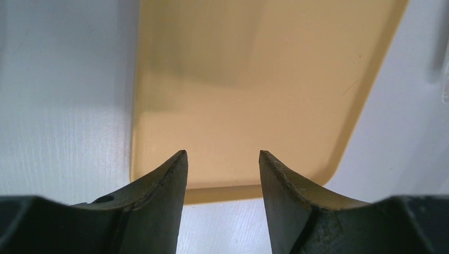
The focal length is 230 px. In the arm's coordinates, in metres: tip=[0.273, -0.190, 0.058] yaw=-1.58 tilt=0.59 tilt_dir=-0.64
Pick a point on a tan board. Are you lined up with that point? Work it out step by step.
Tan board: pixel (258, 68)
Spot straight below the gripper: (201, 126)
Gap right in the image ≈ 0.050 m
Gap up in the image ≈ 0.045 m
Image right, in the arm's axes = (cos(yaw), sin(yaw)) = (cos(-1.58), sin(-1.58)) = (-0.009, -1.000)
Image up, in the arm's axes = (-sin(yaw), cos(yaw)) = (1.000, -0.009)
Move = gap right × image right + gap up × image up = 0.050 × (-0.009, -1.000) + 0.045 × (1.000, -0.009) = (0.045, -0.050) m
Goal = tip + move = (0.273, -0.190) + (0.045, -0.050) = (0.318, -0.240) m
Length of the move = √(0.045² + (-0.050)²) = 0.067 m
Lined up (within 0.02 m)? 0.067 ≥ 0.02, so no
